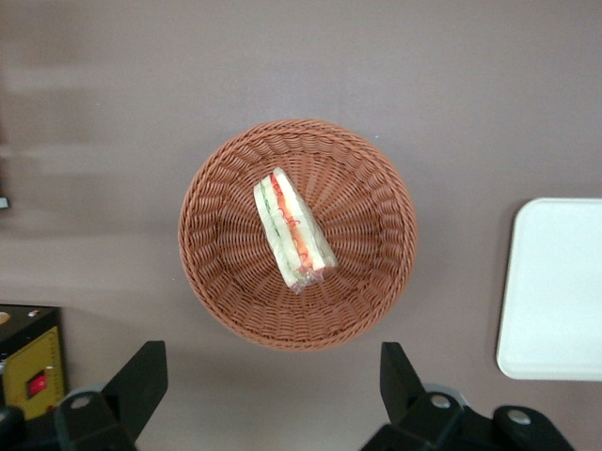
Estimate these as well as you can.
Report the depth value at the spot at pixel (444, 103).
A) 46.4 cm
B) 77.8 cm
A
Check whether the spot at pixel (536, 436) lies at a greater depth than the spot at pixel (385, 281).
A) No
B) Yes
A
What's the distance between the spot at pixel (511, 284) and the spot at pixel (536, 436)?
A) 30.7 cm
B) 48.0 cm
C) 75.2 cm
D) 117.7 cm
B
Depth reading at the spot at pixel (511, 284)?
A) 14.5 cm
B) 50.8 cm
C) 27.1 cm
B
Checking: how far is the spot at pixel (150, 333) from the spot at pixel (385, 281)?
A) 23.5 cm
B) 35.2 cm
B
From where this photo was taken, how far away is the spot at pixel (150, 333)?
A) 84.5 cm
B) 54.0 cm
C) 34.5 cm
B
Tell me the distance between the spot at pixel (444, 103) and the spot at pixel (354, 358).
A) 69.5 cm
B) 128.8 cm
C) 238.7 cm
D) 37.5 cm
D
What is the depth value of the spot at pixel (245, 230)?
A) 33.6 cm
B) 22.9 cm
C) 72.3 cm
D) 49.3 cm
D
